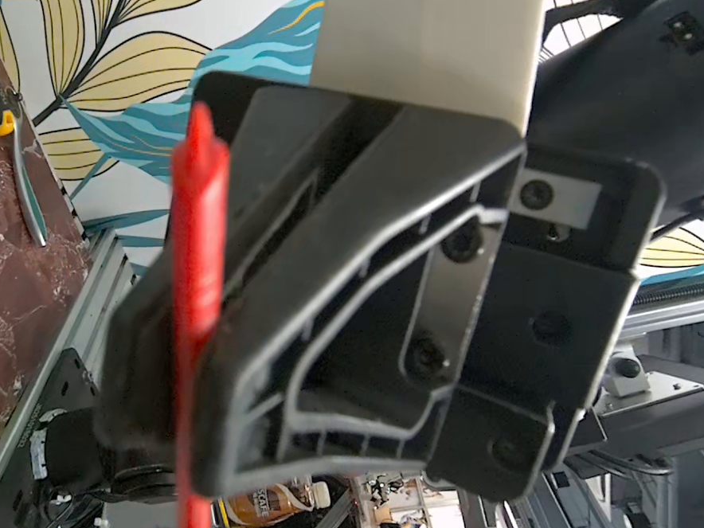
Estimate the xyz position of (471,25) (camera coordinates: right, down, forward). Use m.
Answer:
(0.023, -0.047, 0.123)

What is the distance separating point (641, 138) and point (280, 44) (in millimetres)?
464

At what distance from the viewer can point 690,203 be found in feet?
0.633

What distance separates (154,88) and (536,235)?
1.789 feet

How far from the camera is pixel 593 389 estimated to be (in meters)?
0.128

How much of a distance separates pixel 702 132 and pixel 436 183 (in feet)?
0.398

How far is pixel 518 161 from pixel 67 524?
461 mm

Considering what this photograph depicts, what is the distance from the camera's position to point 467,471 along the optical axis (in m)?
0.125

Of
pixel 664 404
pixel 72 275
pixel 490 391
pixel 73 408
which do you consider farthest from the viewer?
pixel 664 404

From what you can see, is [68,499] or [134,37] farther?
[134,37]

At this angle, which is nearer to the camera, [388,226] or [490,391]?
[388,226]

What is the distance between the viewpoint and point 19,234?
1.427 ft

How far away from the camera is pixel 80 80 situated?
555 mm

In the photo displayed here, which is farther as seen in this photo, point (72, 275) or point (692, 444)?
point (692, 444)

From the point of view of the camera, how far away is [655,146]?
0.586ft

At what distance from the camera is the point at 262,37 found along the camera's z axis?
1.859 ft

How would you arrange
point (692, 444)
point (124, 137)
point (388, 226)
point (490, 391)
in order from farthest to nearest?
point (692, 444) → point (124, 137) → point (490, 391) → point (388, 226)

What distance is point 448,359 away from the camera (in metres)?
0.109

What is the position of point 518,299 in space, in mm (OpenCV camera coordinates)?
(32, 7, 129)

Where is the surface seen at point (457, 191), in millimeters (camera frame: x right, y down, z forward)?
(14, -10, 87)

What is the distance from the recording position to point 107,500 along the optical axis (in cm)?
38.2

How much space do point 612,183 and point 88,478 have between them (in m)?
0.387

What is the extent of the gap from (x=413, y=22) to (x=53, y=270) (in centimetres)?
47.8
